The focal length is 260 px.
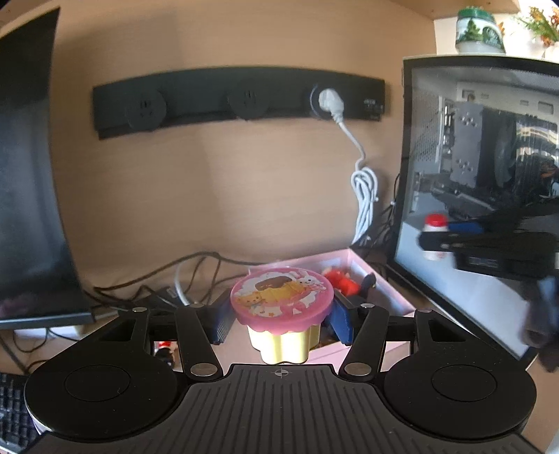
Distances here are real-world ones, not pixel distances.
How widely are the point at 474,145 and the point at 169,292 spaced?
51.8cm

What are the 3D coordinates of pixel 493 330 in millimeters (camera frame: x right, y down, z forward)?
(310, 148, 262)

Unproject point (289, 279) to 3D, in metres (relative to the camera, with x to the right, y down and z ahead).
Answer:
(0.005, 0.026, 0.132)

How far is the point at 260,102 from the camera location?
0.343 meters

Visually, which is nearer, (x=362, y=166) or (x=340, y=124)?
(x=340, y=124)

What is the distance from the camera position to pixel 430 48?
16.33 inches

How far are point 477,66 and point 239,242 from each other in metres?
0.466

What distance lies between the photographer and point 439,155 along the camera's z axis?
0.340 meters

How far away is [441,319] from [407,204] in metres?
0.390

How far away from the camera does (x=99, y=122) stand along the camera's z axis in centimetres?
29.5

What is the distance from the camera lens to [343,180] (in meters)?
0.475

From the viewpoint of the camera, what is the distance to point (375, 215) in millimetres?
507

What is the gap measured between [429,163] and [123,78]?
49.3 cm

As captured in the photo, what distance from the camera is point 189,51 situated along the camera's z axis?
0.306 meters

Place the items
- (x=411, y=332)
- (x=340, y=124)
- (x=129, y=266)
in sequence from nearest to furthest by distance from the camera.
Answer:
(x=411, y=332) → (x=340, y=124) → (x=129, y=266)

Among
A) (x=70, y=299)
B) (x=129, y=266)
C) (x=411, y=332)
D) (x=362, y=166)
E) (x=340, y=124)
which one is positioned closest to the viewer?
(x=411, y=332)

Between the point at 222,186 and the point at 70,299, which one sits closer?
the point at 70,299

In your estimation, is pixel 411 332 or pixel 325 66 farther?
pixel 325 66

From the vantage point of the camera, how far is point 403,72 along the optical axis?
1.119 feet

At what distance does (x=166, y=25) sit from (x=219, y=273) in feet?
1.433

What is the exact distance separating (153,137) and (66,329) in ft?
1.194

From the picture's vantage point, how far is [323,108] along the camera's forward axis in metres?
0.359

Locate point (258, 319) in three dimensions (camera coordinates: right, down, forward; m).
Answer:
(-0.009, 0.040, 0.108)
